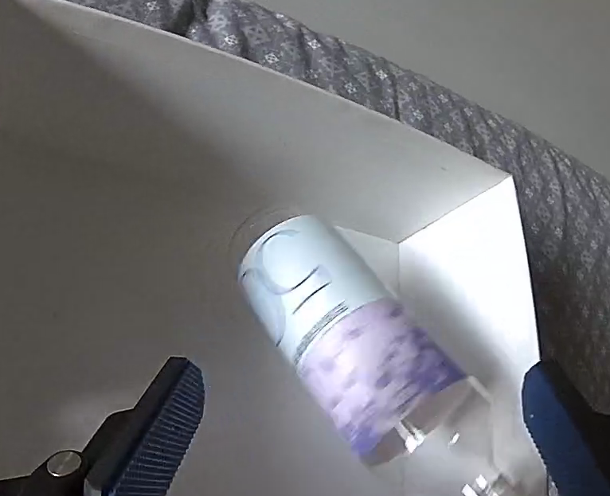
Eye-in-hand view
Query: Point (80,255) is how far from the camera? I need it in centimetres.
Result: approx. 23.2 centimetres
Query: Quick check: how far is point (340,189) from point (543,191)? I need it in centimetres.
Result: approx. 23.7 centimetres
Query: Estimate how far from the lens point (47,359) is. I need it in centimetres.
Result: approx. 20.5 centimetres
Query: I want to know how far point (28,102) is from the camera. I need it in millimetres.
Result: approx. 212 millimetres
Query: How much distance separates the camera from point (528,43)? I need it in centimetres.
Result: approx. 90.1 centimetres
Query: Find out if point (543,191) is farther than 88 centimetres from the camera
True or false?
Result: false
